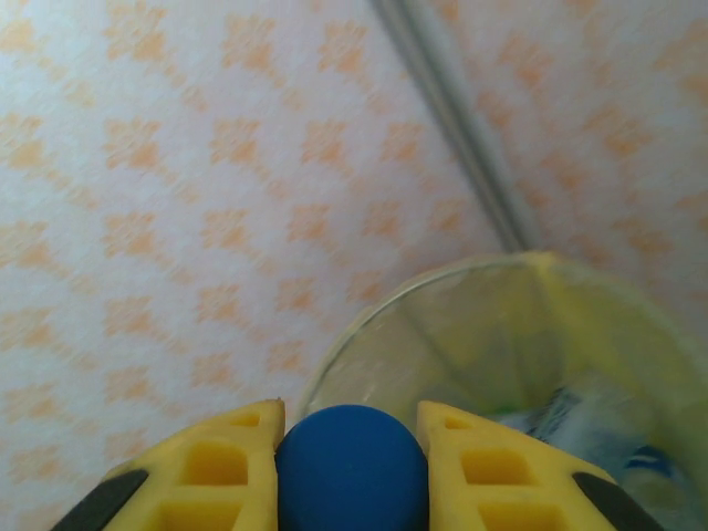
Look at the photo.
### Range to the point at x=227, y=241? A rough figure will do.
about 19 inches

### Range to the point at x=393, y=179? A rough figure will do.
about 21 inches

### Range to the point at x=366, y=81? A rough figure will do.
about 18 inches

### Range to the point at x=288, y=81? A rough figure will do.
about 17 inches

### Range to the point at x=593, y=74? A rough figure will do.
about 12 inches

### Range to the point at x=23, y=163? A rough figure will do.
about 15 inches

